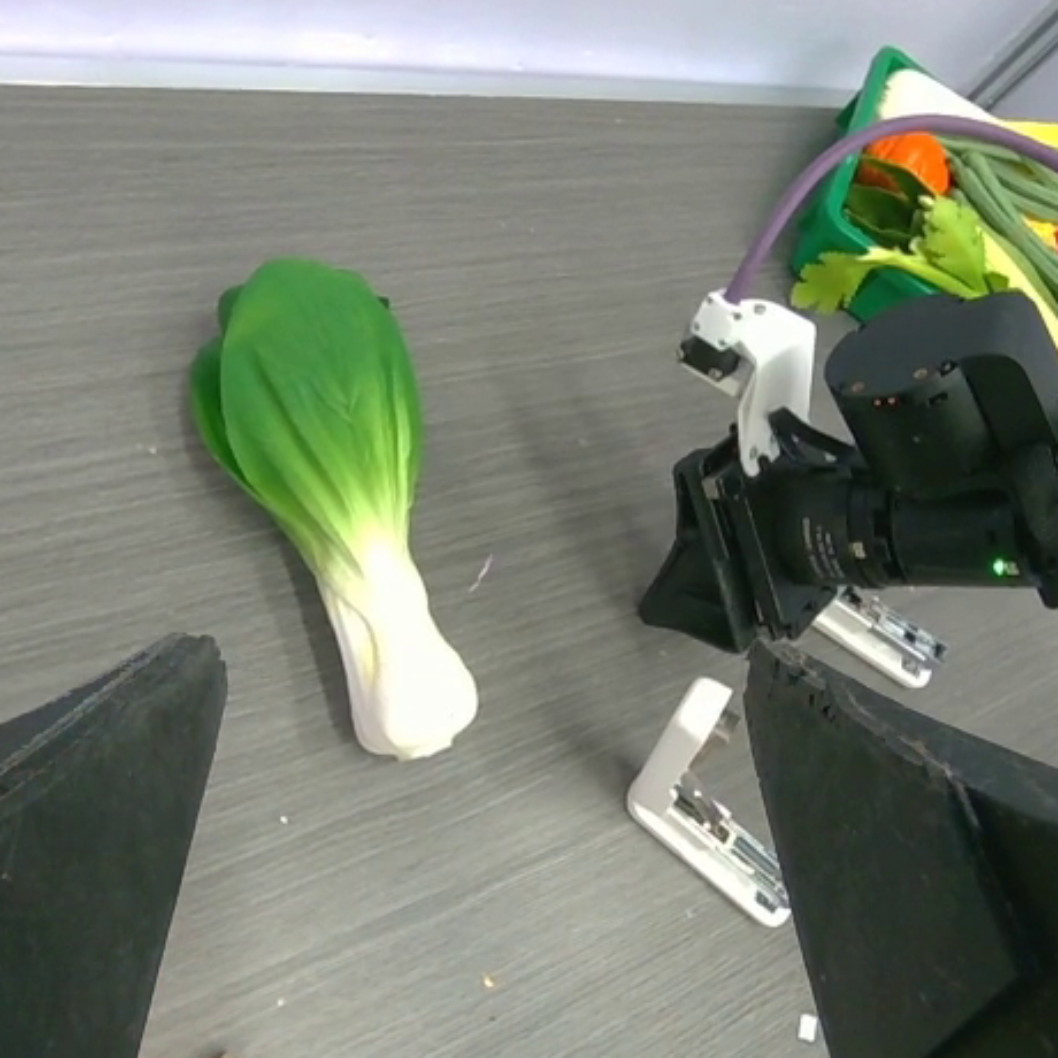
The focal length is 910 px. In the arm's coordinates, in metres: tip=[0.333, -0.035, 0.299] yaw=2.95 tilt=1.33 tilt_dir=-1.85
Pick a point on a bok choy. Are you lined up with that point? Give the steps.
Bok choy: pixel (307, 403)
Where the gripper would land if lowered straight down: (255, 848)
Offset right in the picture ≈ -0.006 m, after correcting for the viewing angle (in raw pixels, the point is right of the landing spot)
Offset up in the picture ≈ 0.183 m
Picture right, in the arm's axes = (cos(yaw), sin(yaw)) = (cos(2.95), sin(2.95)) = (-0.982, 0.190)
Picture up, in the arm's axes = (-sin(yaw), cos(yaw)) = (-0.190, -0.982)
Move = offset right × picture right + offset up × picture up = -0.006 × (-0.982, 0.190) + 0.183 × (-0.190, -0.982) = (-0.029, -0.181) m
Goal = tip + move = (0.333, -0.035) + (-0.029, -0.181) = (0.304, -0.216) m
Length of the move = √((-0.029)² + (-0.181)²) = 0.183 m
Lined up (within 0.02 m)? 0.183 ≥ 0.02, so no
